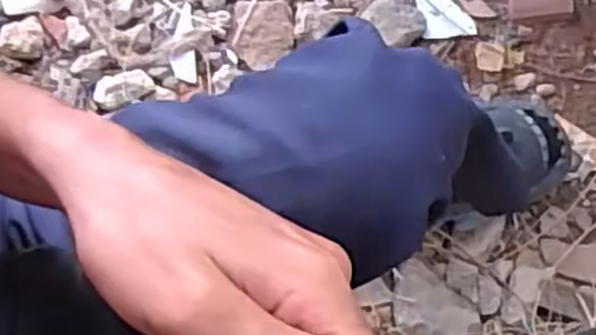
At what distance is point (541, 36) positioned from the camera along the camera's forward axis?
109.7 centimetres

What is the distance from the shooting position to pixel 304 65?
47.3 cm

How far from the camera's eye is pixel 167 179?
0.304 meters

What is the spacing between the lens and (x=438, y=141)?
450 mm

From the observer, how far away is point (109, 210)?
295 mm

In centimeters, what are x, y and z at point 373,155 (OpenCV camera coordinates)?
(4.0, -0.7, 44.2)

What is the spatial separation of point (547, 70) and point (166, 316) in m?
0.908

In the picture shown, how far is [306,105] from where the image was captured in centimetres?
45.2

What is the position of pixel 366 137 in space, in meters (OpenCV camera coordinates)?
(0.036, -0.016, 0.439)

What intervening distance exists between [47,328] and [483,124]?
28.1 centimetres

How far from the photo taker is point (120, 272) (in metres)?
0.287

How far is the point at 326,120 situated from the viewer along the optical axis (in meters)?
0.446

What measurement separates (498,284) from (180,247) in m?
0.764

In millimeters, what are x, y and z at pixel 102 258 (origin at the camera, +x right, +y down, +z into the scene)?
(-65, 30, 291)

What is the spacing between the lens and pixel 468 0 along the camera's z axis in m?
1.112
